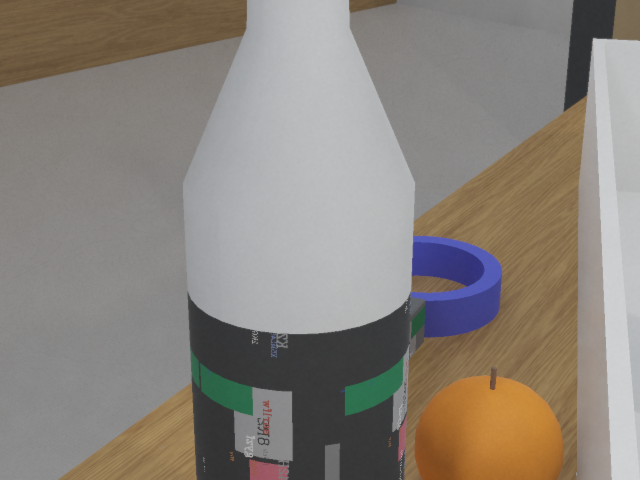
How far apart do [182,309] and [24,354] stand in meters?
0.33

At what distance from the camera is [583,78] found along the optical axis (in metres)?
2.91

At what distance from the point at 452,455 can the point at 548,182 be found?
1.545ft

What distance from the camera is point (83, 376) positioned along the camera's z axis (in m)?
2.06

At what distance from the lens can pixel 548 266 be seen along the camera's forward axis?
0.76 metres

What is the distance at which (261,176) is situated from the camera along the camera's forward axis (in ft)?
1.11

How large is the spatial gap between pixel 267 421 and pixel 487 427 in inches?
5.69

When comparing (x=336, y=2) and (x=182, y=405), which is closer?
(x=336, y=2)

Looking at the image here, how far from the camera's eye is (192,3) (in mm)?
4336

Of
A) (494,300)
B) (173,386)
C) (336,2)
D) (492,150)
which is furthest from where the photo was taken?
(492,150)

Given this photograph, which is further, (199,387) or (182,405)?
(182,405)

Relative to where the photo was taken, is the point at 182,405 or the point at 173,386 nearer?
the point at 182,405

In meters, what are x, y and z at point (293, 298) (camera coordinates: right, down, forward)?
(-0.008, 0.018, 0.348)

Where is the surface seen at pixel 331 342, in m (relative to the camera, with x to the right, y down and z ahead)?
(0.004, 0.032, 0.355)

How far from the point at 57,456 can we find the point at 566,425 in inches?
54.27

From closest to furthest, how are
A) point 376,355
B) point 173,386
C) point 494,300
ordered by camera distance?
1. point 376,355
2. point 494,300
3. point 173,386

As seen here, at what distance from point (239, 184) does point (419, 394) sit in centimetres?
29.5

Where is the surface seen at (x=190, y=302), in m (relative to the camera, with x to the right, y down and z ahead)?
(-0.043, 0.021, 0.376)

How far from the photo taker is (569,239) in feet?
2.64

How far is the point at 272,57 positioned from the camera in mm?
340

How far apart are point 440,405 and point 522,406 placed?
0.04m

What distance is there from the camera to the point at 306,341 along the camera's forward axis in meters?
0.35

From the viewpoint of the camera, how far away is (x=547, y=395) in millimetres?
609
